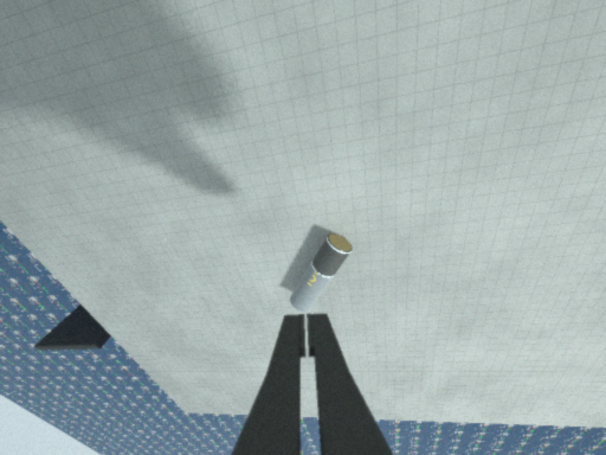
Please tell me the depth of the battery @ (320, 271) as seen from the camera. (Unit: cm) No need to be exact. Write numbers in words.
Sixteen centimetres
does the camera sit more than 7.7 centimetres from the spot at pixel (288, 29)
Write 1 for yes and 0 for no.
1
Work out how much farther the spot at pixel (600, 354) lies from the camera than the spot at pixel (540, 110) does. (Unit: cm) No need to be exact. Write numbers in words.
Nine centimetres
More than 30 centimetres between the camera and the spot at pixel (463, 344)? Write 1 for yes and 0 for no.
0
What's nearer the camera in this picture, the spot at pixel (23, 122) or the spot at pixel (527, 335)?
The spot at pixel (23, 122)
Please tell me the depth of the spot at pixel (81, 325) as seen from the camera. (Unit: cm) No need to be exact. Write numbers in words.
One hundred twenty-two centimetres
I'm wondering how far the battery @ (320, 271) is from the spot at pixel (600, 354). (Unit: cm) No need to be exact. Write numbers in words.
Twenty-five centimetres
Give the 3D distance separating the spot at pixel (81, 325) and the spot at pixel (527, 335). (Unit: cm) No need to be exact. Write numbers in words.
One hundred seventy-two centimetres
